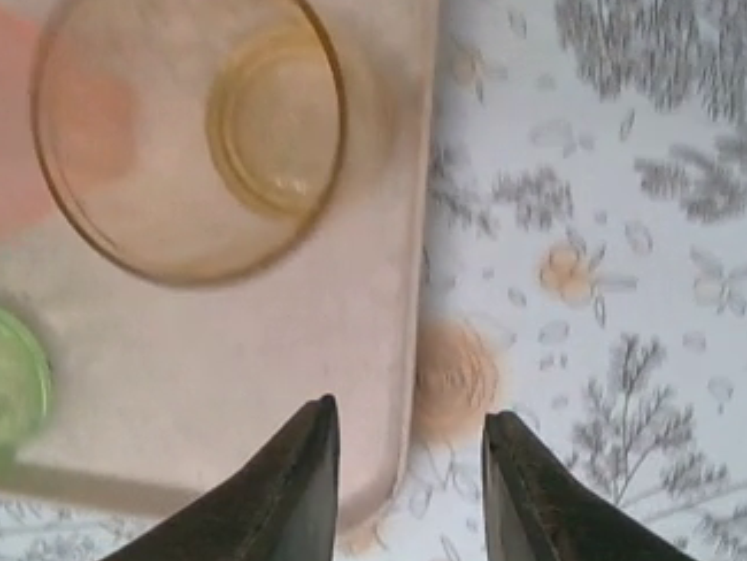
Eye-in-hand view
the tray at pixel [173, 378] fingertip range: 6 inches.
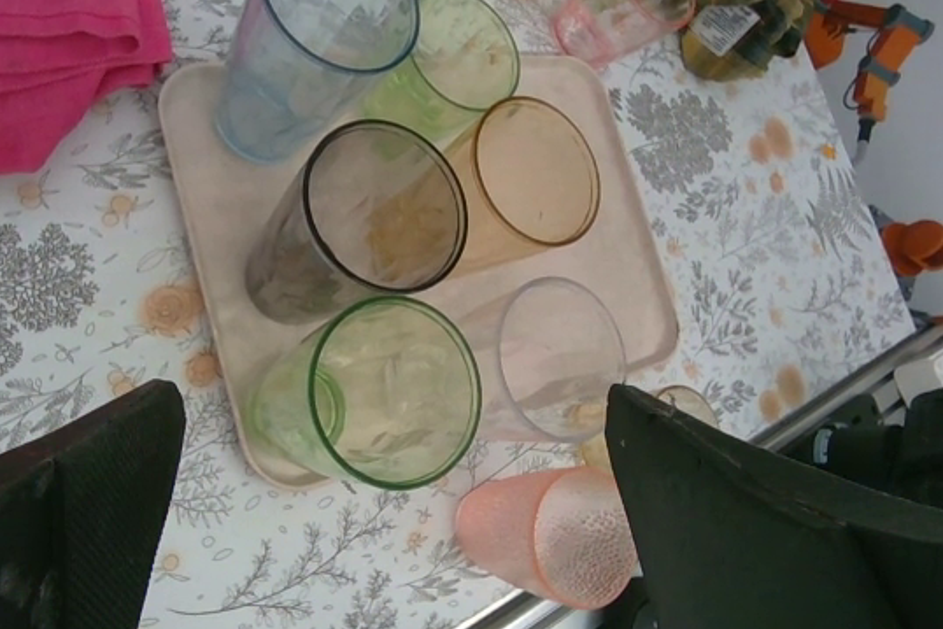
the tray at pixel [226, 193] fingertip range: 12 inches.
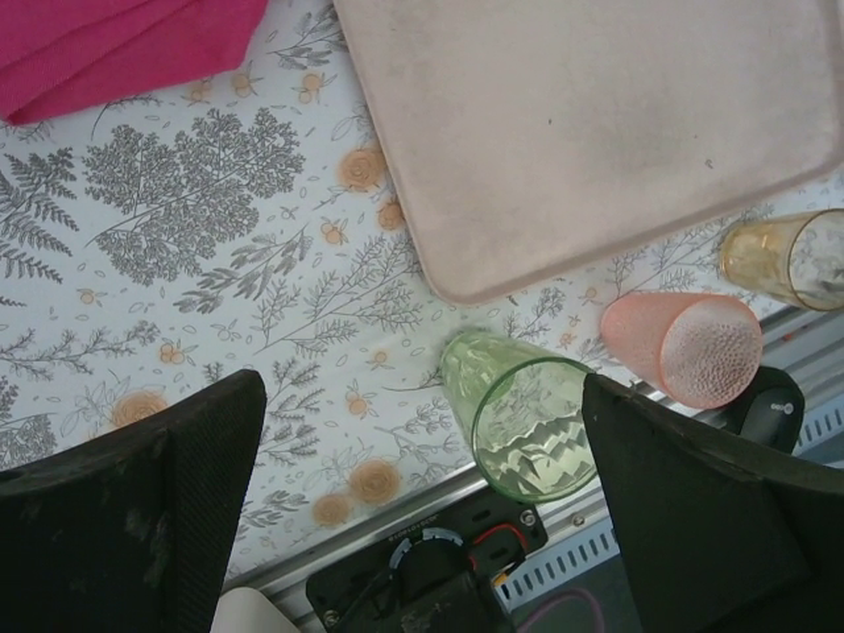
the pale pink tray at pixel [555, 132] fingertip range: 12 inches.
